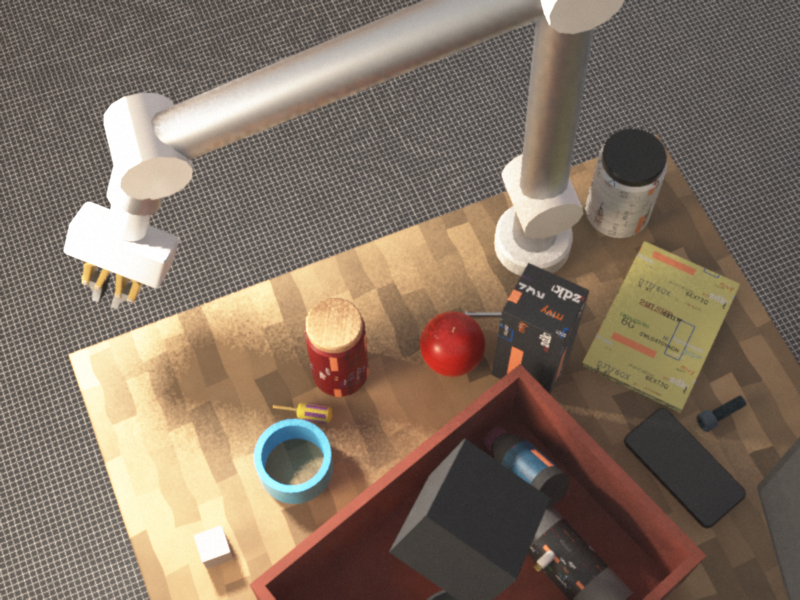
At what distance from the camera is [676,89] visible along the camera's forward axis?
9.202 ft

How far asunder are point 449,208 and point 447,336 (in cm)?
119.3

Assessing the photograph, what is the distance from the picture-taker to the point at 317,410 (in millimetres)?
1520

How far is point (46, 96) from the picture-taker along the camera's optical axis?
9.205 feet

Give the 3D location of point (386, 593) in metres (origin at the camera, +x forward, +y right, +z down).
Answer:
(1.439, -0.016, 0.345)

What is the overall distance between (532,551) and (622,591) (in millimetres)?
111

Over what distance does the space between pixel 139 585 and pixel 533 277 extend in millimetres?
1250

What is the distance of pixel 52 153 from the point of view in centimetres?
273.8

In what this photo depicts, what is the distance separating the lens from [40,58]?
9.359ft

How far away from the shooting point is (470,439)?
149.1 centimetres

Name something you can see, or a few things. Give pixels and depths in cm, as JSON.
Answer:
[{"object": "jar", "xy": [626, 182], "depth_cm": 152.4}]

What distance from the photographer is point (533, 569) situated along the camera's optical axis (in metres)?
1.45

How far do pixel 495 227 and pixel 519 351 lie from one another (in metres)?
0.25

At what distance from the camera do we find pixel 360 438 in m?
1.53

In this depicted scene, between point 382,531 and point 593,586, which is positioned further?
point 382,531

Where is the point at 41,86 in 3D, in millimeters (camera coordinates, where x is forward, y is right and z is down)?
(2818, -826, -492)
